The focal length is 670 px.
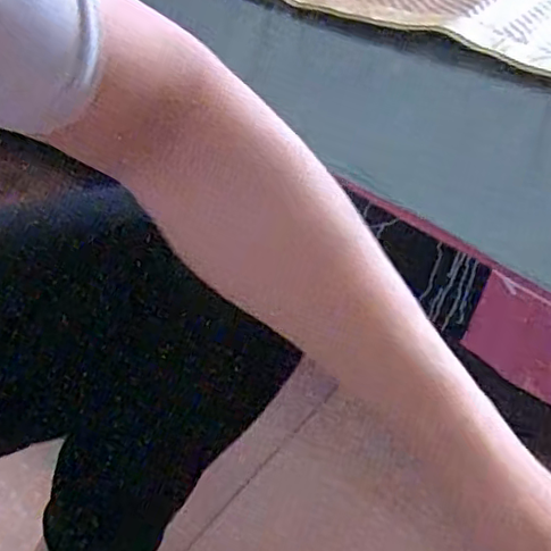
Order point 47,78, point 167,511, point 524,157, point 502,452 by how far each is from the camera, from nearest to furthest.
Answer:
point 47,78 → point 502,452 → point 167,511 → point 524,157

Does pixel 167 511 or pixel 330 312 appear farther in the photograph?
pixel 167 511

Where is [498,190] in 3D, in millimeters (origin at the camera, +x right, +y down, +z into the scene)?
(209, -81, 635)

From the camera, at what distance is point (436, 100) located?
655 mm

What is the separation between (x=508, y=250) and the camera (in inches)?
25.09

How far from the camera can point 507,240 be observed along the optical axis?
63.6 cm

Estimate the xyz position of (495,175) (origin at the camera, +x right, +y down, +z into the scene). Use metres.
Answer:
(0.206, -0.095, 0.632)

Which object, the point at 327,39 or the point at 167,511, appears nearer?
the point at 167,511

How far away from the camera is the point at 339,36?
71.7 centimetres

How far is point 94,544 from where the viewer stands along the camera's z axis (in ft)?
1.777

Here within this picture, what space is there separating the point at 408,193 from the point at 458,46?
15.2 centimetres

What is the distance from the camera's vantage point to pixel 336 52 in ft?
2.353

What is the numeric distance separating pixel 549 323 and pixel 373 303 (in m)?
0.362

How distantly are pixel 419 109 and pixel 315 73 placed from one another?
0.131 m

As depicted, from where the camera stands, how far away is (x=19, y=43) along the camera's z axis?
24.4 centimetres

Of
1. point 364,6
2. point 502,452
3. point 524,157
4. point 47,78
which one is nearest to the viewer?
point 47,78

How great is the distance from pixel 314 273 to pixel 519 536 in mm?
151

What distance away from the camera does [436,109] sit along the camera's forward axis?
2.157 ft

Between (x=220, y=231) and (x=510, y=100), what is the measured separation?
1.264 feet

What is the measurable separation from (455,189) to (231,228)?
0.373 m

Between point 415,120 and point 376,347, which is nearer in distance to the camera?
point 376,347

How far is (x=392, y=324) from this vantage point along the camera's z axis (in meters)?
0.331

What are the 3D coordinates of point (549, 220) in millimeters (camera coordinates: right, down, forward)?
(248, -51, 618)
